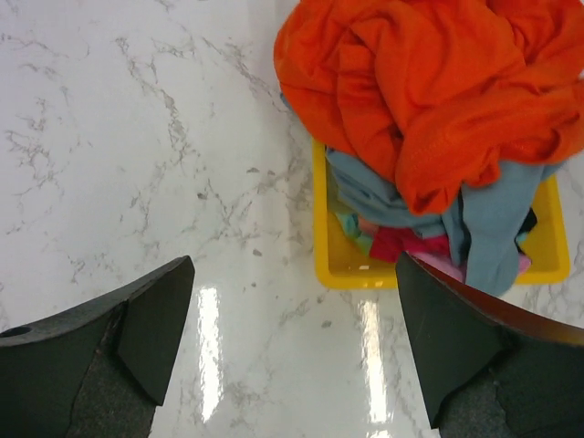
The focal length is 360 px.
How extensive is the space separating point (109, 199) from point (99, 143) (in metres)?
0.07

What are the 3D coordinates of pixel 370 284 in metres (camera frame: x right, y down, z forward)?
(0.066, 0.058, 0.325)

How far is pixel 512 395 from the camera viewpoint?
2.75 inches

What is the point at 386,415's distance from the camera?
14.22 inches

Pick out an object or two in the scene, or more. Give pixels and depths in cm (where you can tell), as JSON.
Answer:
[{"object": "orange t-shirt", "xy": [438, 91], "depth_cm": 28.1}, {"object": "yellow basket", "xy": [333, 265]}, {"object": "light blue t-shirt", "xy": [493, 229], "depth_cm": 29.7}]

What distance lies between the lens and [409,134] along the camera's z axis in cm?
27.7

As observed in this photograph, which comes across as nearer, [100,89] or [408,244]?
[408,244]

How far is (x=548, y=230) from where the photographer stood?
1.155ft

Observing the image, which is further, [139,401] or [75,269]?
[75,269]

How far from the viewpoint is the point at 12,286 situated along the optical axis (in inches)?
14.05

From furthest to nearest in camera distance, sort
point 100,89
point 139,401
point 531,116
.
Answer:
point 100,89
point 531,116
point 139,401

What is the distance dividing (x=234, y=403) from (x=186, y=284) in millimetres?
264

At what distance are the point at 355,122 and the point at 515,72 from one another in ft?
0.48

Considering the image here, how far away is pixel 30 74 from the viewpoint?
0.40m

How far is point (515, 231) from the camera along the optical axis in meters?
0.30

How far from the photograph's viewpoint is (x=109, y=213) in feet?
1.24

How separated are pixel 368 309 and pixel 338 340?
0.147ft

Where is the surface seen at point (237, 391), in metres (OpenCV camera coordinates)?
(-0.059, 0.171, 0.355)
